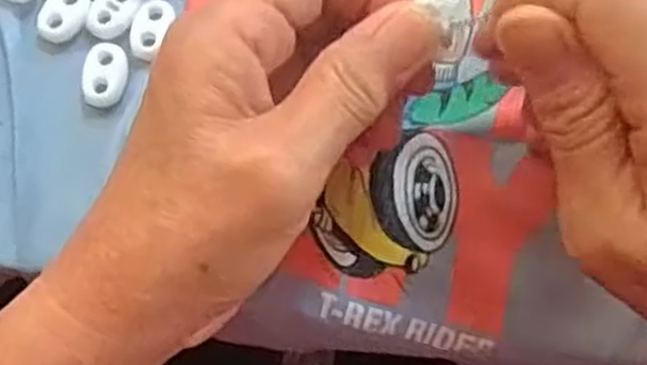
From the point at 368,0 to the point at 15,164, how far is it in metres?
0.130

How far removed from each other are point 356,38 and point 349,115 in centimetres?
2.3

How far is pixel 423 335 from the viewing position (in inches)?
10.63

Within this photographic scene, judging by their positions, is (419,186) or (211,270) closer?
(211,270)

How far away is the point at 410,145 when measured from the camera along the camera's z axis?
28.0 cm

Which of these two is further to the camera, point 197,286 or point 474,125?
point 474,125

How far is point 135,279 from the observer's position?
0.206 m

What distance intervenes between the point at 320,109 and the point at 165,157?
4.2 centimetres

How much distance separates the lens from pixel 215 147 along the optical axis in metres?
0.204

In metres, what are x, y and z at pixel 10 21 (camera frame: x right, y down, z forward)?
(-0.112, -0.057, 0.274)

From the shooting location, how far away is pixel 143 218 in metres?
0.207

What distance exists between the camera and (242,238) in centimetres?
20.4

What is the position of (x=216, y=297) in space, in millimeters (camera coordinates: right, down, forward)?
(-28, 30, 212)

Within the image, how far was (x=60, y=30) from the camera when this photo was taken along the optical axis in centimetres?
27.2

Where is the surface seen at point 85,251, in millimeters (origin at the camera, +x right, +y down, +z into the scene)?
(-64, 19, 214)

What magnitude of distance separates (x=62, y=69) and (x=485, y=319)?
0.539ft

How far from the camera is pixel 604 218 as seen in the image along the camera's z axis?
0.707ft

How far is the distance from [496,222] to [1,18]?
0.185 metres

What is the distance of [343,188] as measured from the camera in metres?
0.275
